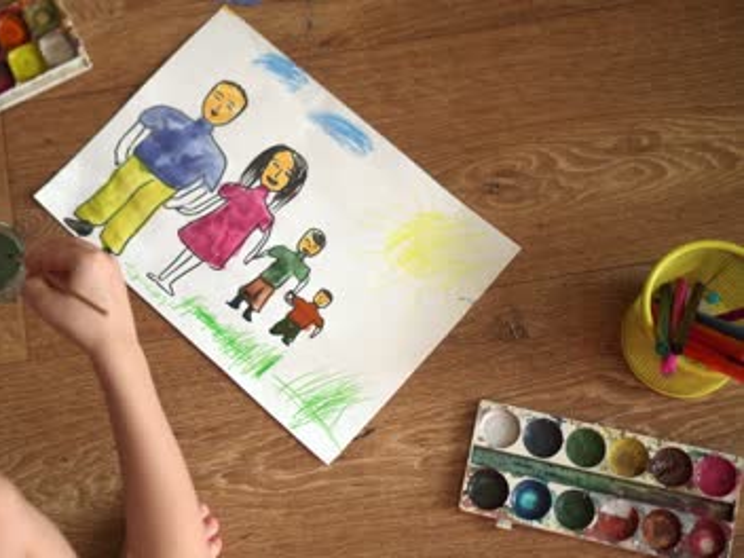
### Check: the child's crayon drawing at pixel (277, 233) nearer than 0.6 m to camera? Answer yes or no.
no

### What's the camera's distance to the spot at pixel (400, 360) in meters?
It's about 1.123 m away.

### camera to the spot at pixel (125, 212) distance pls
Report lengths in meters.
That's 1.137 m.

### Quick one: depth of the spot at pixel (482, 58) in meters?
Maybe 1.162 m.

